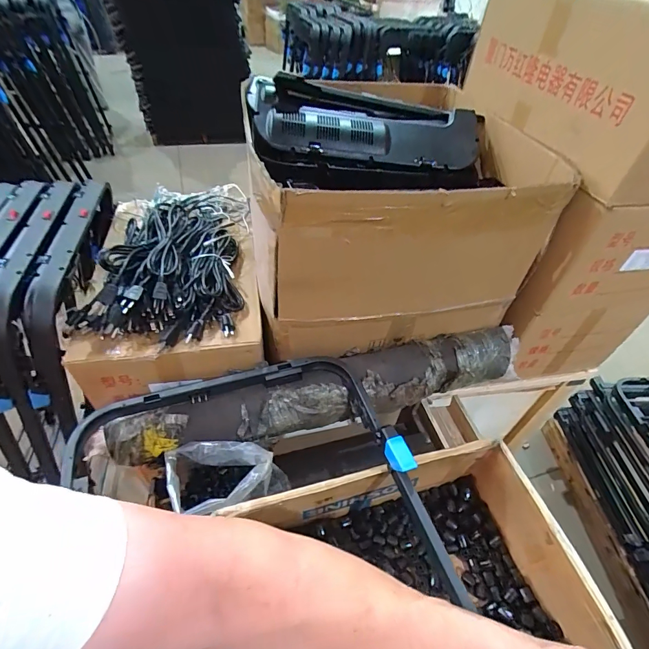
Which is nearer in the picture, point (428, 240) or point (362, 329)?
point (428, 240)

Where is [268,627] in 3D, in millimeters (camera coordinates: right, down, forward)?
(-40, 219, 276)

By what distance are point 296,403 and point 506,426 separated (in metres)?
0.894

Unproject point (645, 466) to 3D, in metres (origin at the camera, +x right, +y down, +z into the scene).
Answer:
(1.013, 0.448, 1.206)

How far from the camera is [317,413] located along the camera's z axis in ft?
2.410

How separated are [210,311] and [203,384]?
149 mm

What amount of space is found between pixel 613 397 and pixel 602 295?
0.779 metres

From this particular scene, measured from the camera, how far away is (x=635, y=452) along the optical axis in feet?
4.143

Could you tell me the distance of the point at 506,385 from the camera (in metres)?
1.012

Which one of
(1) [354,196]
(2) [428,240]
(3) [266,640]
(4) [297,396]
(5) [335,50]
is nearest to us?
(3) [266,640]

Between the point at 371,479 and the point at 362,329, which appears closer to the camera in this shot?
the point at 371,479

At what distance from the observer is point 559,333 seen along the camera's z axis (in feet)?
2.933

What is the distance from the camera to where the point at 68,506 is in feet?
0.830

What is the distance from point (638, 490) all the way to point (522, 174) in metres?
1.130

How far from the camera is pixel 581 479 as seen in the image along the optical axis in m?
1.469

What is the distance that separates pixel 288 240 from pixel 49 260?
44.5 cm

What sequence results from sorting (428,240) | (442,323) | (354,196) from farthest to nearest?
(442,323)
(428,240)
(354,196)

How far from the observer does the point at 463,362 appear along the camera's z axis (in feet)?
2.682

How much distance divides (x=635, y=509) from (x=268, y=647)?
4.818 ft

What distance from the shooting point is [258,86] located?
853mm

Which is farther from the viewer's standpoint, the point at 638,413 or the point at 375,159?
the point at 638,413

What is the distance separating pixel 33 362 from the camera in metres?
0.699

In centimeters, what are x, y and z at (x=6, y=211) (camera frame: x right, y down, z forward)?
(-65.9, -23.5, 79.3)
